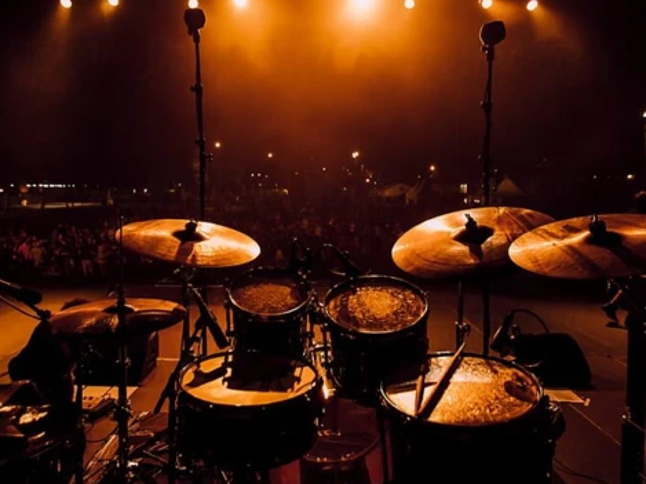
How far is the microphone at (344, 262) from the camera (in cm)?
314.0
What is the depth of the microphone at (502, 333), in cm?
275.6
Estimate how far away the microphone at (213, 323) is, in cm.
258.8
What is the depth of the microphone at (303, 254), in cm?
346.1
